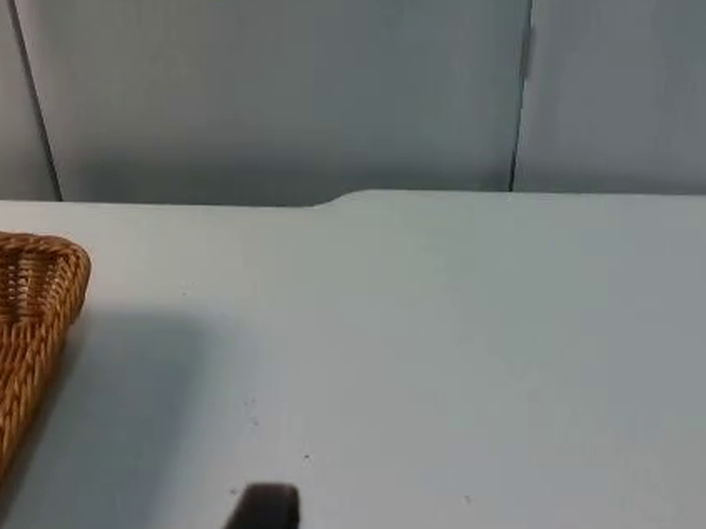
| estimated depth of the surface at x=701, y=254 | 77.2 cm. |
| direct distance the surface at x=546, y=438–the surface at x=701, y=254 | 23.9 cm. |
| Distance (the surface at x=518, y=361, the surface at x=159, y=234) | 30.2 cm. |
| farther target (the surface at x=584, y=80, the surface at x=546, y=438) | The surface at x=584, y=80. |
| farther item, the surface at x=159, y=234 vs the surface at x=633, y=436 | The surface at x=159, y=234. |
| Distance (the surface at x=633, y=436, the surface at x=463, y=327) | 14.0 cm. |
| lens-to-surface at x=463, y=327 distance | 70.5 cm. |
| depth of the surface at x=518, y=361 | 67.6 cm. |
